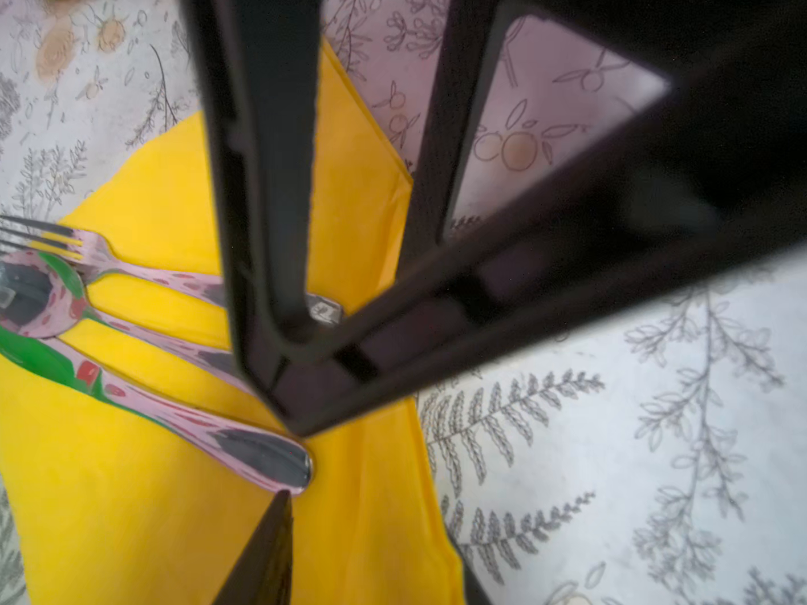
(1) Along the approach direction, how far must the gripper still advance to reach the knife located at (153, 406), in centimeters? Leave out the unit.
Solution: 5.3
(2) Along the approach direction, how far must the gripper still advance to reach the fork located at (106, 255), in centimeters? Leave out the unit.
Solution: 9.7
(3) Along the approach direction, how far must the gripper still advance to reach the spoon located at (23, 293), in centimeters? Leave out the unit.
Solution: 8.1
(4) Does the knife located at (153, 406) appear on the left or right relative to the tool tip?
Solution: left
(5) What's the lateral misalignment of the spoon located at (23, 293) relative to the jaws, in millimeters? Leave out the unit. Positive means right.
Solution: -134
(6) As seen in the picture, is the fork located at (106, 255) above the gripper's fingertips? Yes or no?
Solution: yes
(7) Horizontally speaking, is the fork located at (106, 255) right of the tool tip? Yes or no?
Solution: no
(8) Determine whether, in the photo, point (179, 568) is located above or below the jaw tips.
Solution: below
